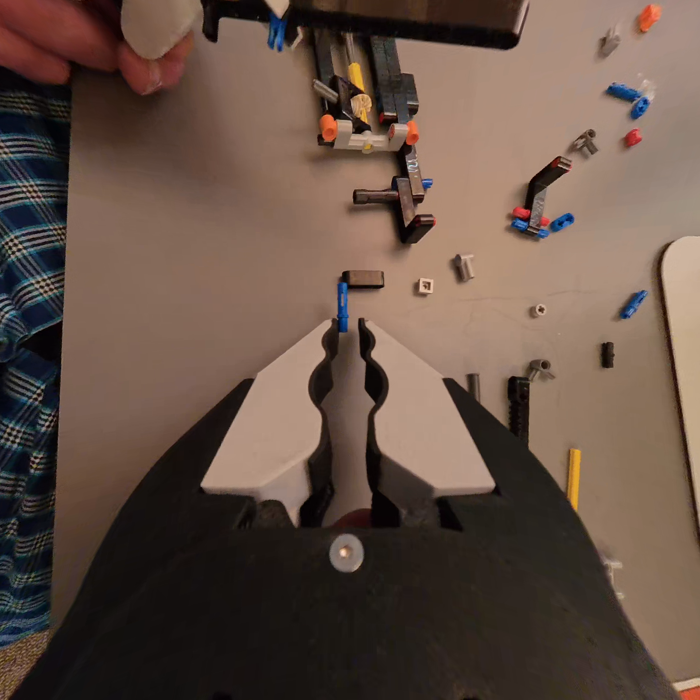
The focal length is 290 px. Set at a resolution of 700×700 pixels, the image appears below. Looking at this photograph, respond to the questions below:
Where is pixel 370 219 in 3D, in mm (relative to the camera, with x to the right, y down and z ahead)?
(12, -76, 170)

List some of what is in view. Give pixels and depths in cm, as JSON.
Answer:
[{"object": "loose blue pin", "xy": [342, 303], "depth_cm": 14.8}, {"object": "toothed black rack", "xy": [518, 409], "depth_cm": 16.6}, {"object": "short black beam", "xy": [363, 278], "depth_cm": 15.7}, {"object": "white board", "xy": [681, 341], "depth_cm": 19.5}, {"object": "yellow axle", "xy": [574, 477], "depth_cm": 17.1}]

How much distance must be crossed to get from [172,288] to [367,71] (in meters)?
0.172

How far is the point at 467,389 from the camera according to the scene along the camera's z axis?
17.0 centimetres

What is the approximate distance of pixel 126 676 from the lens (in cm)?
3.7

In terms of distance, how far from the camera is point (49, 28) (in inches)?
4.53

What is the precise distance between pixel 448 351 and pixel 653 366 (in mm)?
145

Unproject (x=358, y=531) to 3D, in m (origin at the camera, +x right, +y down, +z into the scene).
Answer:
(0.002, 0.032, 0.052)

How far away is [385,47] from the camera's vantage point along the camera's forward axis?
0.564 ft

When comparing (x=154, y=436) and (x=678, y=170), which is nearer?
(x=154, y=436)

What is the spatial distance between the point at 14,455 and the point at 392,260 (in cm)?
21.0

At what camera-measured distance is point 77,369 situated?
5.36 inches

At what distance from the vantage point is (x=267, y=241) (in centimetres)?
15.8

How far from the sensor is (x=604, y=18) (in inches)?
8.53

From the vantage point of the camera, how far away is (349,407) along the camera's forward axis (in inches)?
6.18

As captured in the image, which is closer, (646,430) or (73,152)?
(73,152)

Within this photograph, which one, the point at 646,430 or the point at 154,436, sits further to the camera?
the point at 646,430

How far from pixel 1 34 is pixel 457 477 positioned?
22.5cm
